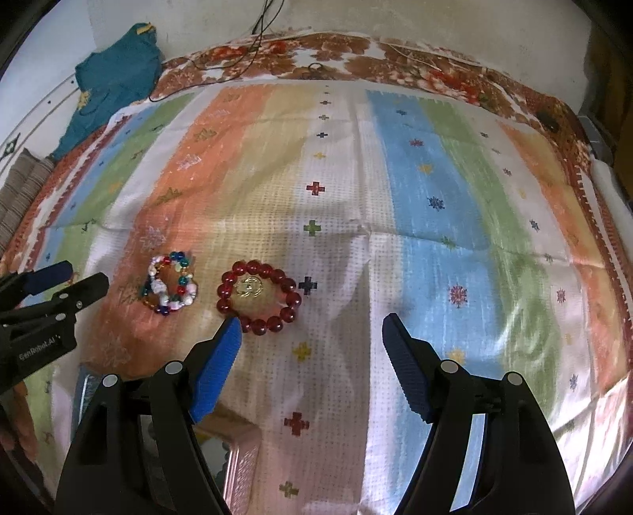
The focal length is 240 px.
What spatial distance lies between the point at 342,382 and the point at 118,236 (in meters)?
0.303

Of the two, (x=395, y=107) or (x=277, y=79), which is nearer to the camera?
(x=395, y=107)

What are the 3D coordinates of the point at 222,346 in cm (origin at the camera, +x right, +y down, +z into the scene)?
(-3.9, 3.6, 9.2)

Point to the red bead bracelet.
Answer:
(259, 297)

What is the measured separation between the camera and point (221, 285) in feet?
0.664

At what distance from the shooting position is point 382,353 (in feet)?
0.568

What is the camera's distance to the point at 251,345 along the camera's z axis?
0.598 ft

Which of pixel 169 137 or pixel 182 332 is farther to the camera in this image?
pixel 169 137

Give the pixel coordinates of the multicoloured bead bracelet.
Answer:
(170, 283)

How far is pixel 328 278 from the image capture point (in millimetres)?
206

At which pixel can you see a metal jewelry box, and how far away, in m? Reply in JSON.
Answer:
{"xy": [241, 456], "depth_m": 0.097}

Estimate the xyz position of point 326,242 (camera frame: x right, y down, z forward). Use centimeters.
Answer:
(0.9, -1.5, 22.1)

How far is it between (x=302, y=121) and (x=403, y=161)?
0.167 m

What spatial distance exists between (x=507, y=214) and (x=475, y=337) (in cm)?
18.8

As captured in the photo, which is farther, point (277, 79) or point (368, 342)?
point (277, 79)

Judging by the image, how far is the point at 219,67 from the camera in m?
0.497

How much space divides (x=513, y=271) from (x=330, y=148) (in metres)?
0.272

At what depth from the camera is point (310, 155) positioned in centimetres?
28.6

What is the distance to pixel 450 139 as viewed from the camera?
330 mm

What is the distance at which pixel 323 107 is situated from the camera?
0.358m
